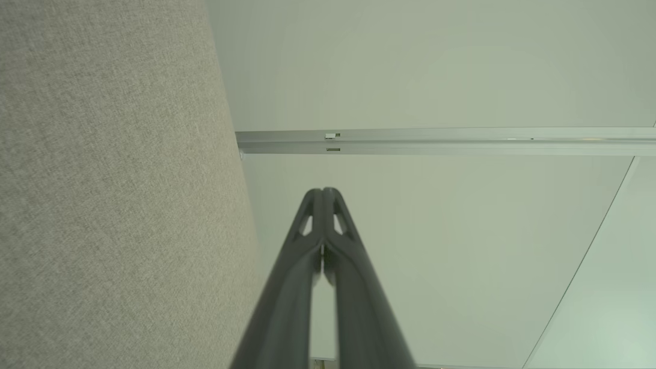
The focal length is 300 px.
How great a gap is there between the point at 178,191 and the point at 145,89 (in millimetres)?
80

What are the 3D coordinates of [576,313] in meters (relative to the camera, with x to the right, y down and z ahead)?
(0.827, 0.428, 0.990)

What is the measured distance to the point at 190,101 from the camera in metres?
0.25

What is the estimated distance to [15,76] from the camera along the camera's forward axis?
110 millimetres

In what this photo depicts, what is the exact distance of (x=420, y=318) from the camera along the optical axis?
40.94 inches

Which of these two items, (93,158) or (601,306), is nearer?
(93,158)

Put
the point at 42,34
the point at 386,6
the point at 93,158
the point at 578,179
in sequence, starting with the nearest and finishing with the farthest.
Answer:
the point at 42,34, the point at 93,158, the point at 386,6, the point at 578,179

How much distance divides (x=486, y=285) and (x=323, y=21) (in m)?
0.89

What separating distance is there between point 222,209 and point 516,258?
2.926 ft

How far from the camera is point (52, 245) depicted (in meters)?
0.13

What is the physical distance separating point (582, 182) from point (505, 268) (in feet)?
1.05

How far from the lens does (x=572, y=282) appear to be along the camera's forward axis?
0.92 m

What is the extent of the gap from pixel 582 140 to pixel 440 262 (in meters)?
0.47

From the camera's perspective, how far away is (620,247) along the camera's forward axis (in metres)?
0.85

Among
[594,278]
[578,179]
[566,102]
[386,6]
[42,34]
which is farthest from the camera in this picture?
[594,278]

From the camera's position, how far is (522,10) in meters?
0.56

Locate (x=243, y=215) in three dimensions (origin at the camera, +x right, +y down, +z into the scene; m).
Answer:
(-0.113, 0.041, 0.388)

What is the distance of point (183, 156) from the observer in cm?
23.6

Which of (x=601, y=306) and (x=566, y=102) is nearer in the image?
(x=566, y=102)

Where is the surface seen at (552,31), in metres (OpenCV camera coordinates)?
(0.441, -0.302, 0.580)

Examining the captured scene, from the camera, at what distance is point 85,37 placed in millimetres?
142

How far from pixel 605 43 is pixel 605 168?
0.999ft

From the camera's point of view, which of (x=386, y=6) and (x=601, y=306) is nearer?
(x=386, y=6)
